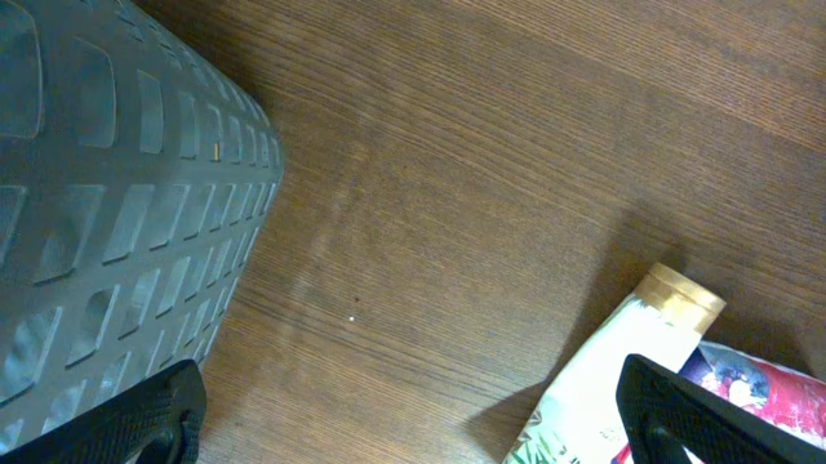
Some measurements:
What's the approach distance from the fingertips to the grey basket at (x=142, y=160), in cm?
5.0 cm
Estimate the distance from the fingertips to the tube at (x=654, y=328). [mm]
235 mm
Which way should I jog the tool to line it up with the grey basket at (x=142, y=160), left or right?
left
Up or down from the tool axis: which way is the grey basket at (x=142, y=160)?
up
